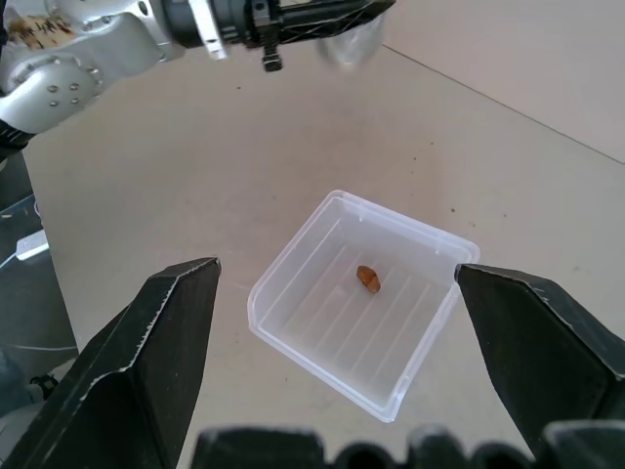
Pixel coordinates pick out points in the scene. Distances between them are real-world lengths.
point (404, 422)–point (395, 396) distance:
2.5 cm
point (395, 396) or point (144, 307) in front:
point (144, 307)
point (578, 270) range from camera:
24.5 cm
